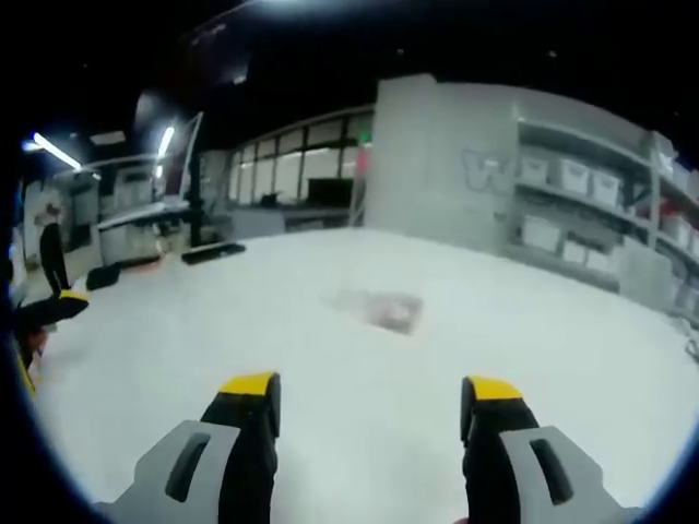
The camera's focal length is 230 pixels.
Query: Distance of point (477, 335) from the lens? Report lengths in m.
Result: ~0.266 meters.
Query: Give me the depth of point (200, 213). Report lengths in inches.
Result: ~23.5 inches.
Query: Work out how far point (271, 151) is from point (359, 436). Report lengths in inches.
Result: ~210.3 inches.
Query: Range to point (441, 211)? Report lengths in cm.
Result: ~126.8 centimeters.
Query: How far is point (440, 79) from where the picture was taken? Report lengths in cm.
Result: ~233.0 centimeters.
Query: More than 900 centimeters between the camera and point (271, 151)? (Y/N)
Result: N.
